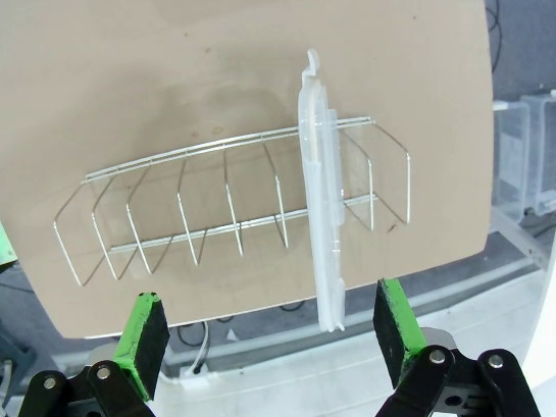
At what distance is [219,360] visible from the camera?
165.7 cm

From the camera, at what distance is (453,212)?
1.325ft

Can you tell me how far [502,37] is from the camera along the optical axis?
46.55 inches

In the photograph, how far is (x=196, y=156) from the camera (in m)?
0.36

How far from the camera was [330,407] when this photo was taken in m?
1.36

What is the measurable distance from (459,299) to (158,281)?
178.3 centimetres

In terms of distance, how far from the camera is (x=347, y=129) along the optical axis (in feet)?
1.19

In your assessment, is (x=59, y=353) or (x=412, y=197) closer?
(x=412, y=197)

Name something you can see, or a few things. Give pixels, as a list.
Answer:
- clear lid (321, 218)

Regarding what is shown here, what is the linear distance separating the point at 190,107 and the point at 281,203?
133 millimetres

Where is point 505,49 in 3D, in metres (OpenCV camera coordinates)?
(0.917, -0.649, 1.202)

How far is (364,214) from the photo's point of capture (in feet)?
1.30

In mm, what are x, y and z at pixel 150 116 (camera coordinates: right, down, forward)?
(-125, -90, 343)

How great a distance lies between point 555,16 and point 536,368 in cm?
146.8

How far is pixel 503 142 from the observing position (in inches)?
52.56

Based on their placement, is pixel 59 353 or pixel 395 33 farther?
pixel 59 353

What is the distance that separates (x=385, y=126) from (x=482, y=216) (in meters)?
0.18
